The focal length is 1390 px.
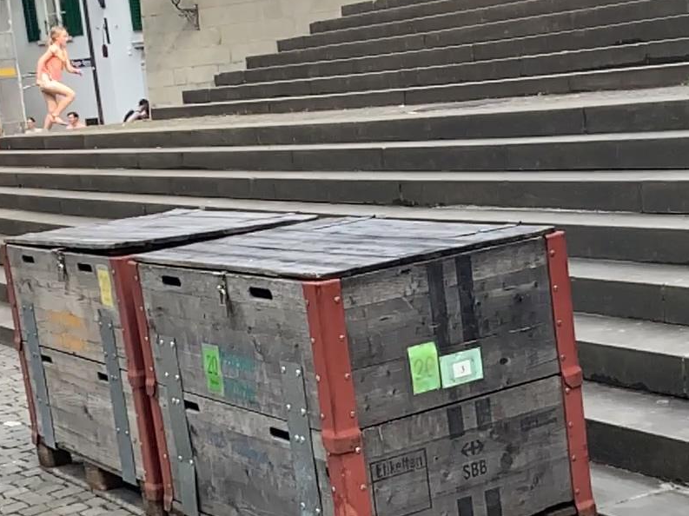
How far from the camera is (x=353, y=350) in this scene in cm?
347

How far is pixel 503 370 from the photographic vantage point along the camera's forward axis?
12.1ft

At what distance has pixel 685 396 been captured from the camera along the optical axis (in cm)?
448

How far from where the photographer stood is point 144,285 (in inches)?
169
